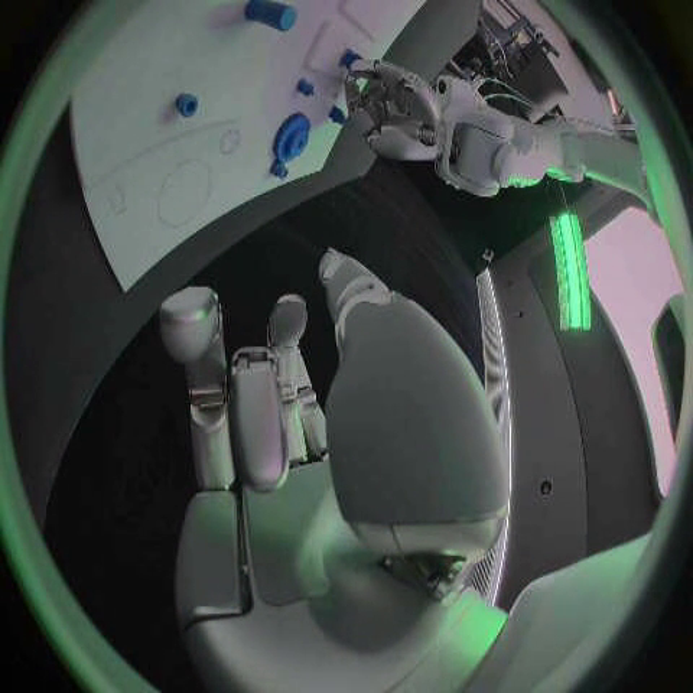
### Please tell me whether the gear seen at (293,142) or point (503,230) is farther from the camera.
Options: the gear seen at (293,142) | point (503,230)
point (503,230)

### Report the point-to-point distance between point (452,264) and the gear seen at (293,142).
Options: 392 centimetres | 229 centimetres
229 centimetres

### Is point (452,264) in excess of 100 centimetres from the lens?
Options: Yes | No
Yes

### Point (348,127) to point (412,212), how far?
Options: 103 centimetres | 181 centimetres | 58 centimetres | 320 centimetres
181 centimetres

